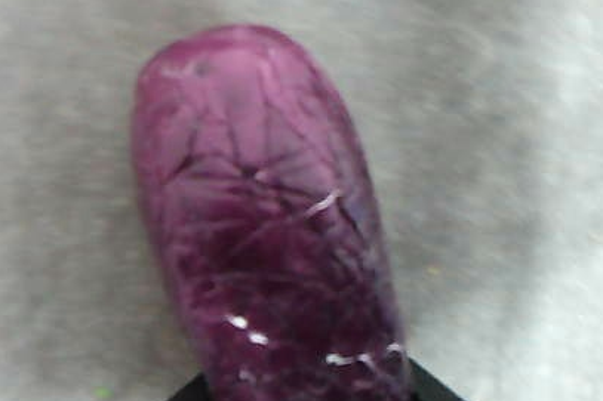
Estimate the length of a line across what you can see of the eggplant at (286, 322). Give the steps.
Real size ≈ 3.2 cm
Opposite edges: (195, 348), (393, 292)
Apparent size = √((393 - 195)² + (348 - 292)²) = 206 px
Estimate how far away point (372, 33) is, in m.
0.137
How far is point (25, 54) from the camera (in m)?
0.121
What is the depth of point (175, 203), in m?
0.097
